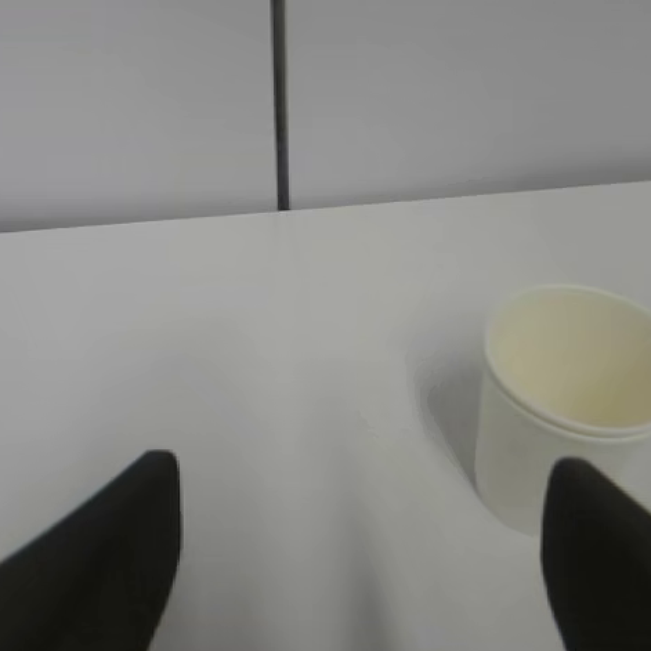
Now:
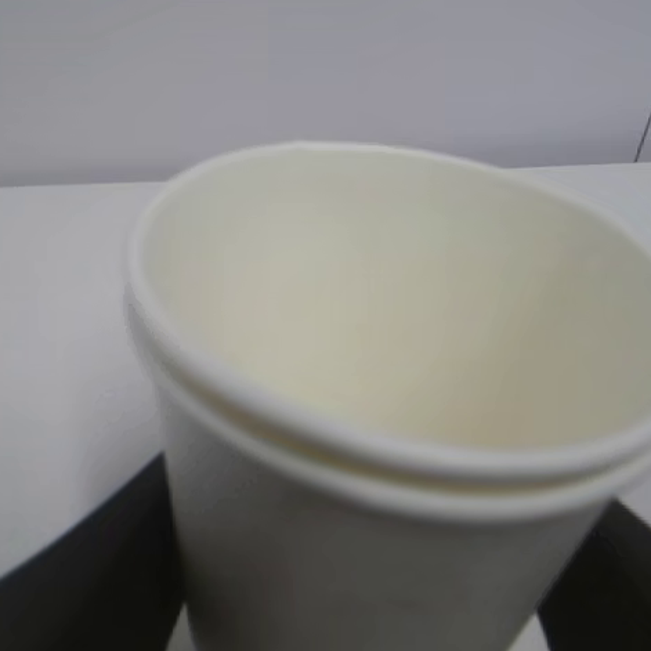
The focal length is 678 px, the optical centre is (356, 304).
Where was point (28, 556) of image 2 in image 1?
[399, 430]
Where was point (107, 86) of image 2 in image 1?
[391, 144]
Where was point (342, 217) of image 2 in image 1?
[547, 314]
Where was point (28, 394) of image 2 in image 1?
[380, 353]
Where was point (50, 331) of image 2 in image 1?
[380, 316]
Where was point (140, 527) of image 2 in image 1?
on the gripper
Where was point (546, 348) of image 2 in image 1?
[632, 377]
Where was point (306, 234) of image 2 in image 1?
[531, 322]
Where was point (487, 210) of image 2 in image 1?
[612, 315]
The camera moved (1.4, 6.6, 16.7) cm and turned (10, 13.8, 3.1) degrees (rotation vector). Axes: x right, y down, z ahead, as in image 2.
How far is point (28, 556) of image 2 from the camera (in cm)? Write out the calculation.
Same point in image 1: (399, 430)
Lens distortion: small
Corrected for the turn = (399, 430) rotated by (-10, -13.8, -3.1) degrees = (243, 563)
Disparity in x = 243 - 28 = 215 px
Pixels from centre = 243 - 356 = -113 px
Depth = (focal length × move right - pixels from centre × move ahead) / disparity = (678 × 1.4 - (-113) × 16.7) / 215 = (949.2 - (-1887.1)) / 215 = 2836.3 / 215 = 13.2 cm
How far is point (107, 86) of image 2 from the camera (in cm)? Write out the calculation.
Same point in image 1: (391, 144)
Lens distortion: small
Corrected for the turn = (391, 144) rotated by (-10, -13.8, -3.1) degrees = (221, 267)
Disparity in y = 267 - 86 = 181 px
Pixels from centre = 267 - 304 = -37 px
Depth = (focal length × move down - pixels from centre × move ahead) / disparity = (678 × 6.6 - (-37) × 16.7) / 181 = (4474.8 - (-617.9)) / 181 = 5092.7 / 181 = 28.1 cm
